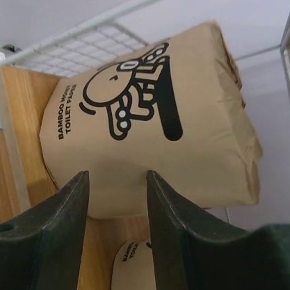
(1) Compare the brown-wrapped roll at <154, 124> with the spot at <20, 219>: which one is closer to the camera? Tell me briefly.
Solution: the spot at <20, 219>
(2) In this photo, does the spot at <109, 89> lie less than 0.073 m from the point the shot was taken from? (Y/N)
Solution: N.
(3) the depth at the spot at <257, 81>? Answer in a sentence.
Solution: It's roughly 0.333 m from the lens.
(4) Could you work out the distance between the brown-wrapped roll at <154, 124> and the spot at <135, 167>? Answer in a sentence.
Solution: It comes to 0.027 m.
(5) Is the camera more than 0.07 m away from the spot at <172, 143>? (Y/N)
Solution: Y.
